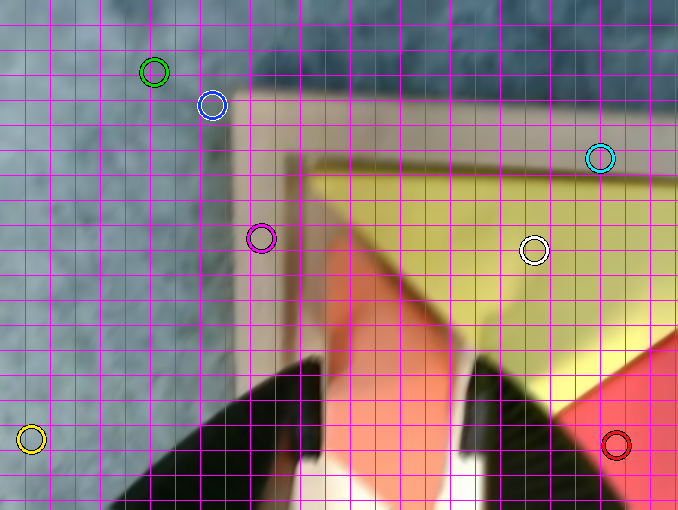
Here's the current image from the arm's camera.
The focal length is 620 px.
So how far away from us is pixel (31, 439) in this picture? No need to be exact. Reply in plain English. I'd say 14 centimetres.
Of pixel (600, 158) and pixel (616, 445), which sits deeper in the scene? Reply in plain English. Pixel (616, 445) is more distant.
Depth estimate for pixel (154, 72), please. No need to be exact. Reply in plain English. 11 centimetres from the camera.
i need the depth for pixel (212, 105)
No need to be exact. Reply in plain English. Roughly 11 centimetres.
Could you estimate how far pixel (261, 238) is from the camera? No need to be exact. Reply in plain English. I'd say 11 centimetres.
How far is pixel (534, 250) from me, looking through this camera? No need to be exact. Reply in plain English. Depth: 11 centimetres.
